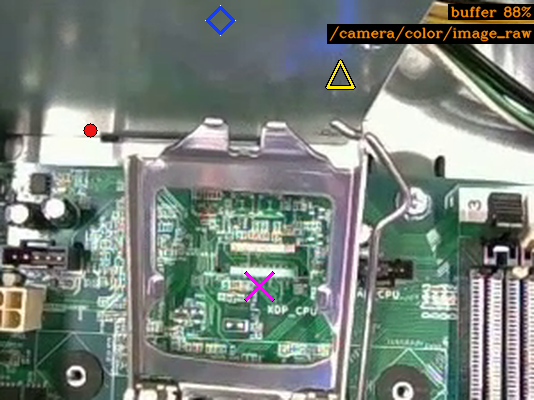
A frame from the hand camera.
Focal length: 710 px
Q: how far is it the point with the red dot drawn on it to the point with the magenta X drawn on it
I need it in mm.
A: It's about 56 mm.
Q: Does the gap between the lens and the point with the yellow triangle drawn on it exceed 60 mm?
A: Yes
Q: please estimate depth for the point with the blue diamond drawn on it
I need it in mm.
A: It's 95 mm away.
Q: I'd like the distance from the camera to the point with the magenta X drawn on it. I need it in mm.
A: That's 166 mm.
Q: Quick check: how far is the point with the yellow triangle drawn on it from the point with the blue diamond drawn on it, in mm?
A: Roughly 29 mm in a straight line.
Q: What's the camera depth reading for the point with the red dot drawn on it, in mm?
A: The depth is 171 mm.
